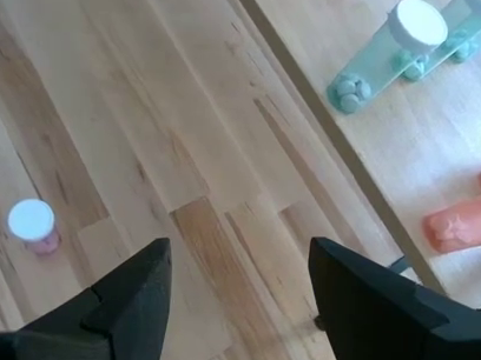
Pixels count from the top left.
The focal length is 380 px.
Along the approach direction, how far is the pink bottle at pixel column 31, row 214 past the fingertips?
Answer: 0.121 m
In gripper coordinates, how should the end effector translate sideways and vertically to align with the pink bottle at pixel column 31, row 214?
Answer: left by 0.123 m, then down by 0.044 m
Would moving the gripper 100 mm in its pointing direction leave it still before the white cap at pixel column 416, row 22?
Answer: no
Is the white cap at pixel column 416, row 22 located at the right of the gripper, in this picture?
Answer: yes
